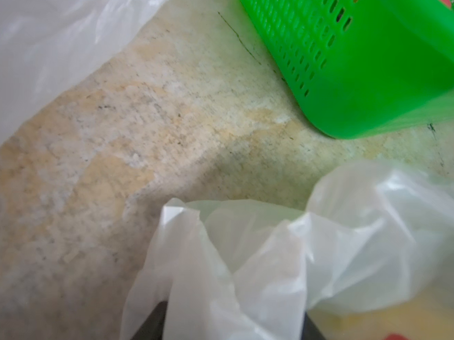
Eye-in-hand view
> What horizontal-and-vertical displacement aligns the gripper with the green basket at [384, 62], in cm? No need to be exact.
8 centimetres to the right, then 9 centimetres up
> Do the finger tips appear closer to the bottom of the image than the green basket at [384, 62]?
yes
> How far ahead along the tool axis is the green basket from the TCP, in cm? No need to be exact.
7 centimetres
